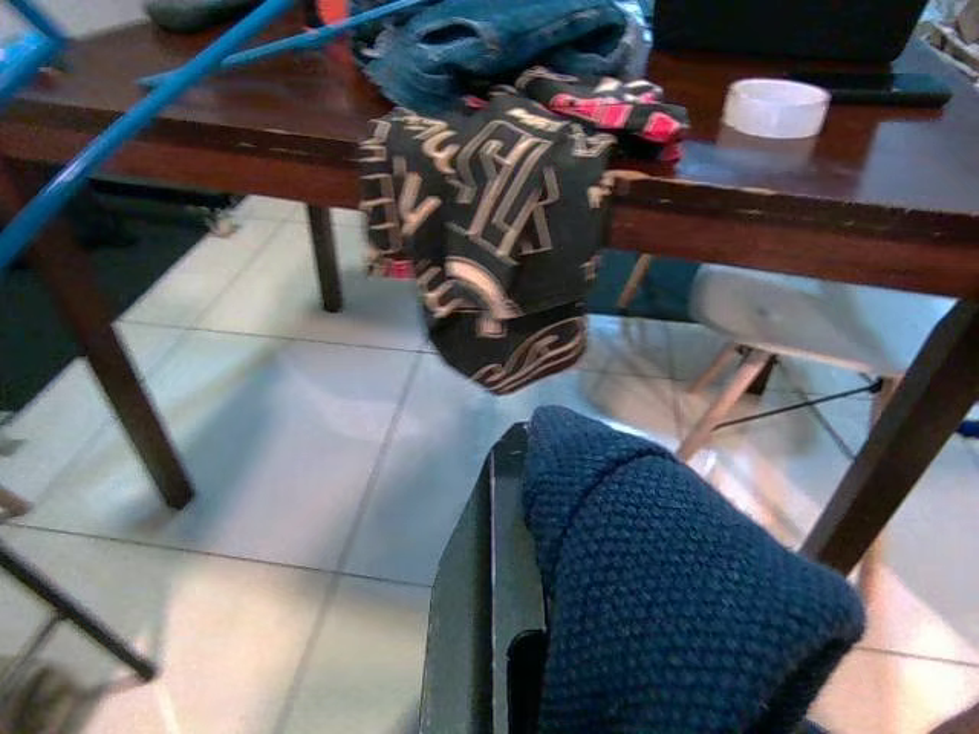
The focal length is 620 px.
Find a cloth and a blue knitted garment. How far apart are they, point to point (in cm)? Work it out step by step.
Cloth: pixel (487, 198), depth ≈ 46.3 cm
Blue knitted garment: pixel (692, 627), depth ≈ 5.9 cm
Difference in the image plane ≈ 14.8 cm
Depth difference = 46.3 − 5.9 = 40.4 cm
Distance = √(difference in the image plane² + depth difference²) = √(14.8² + 40.4²) = 43.0 cm
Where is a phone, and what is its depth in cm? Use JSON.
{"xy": [920, 95], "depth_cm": 59.3}
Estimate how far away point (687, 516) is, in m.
0.067
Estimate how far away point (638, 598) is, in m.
0.061
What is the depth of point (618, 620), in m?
0.061
